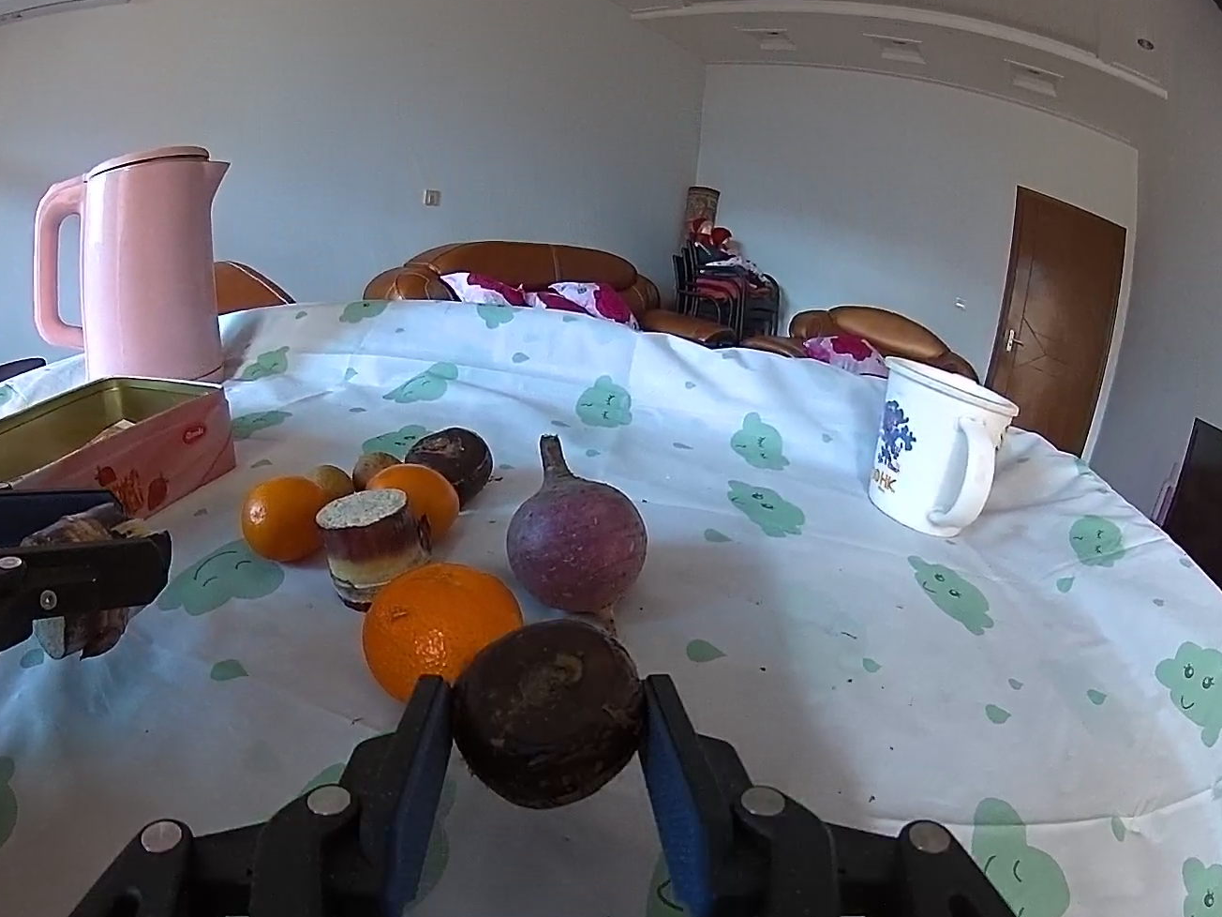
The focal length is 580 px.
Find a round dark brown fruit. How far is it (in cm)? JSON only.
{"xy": [545, 718], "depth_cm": 10.2}
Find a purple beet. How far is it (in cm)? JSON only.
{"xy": [577, 541], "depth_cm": 18.7}
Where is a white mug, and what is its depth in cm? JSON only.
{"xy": [942, 431], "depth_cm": 27.3}
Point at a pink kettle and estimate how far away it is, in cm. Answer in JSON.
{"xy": [150, 321], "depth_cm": 37.5}
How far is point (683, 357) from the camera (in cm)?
44.3
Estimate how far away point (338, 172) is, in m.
2.202
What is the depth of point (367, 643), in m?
0.154
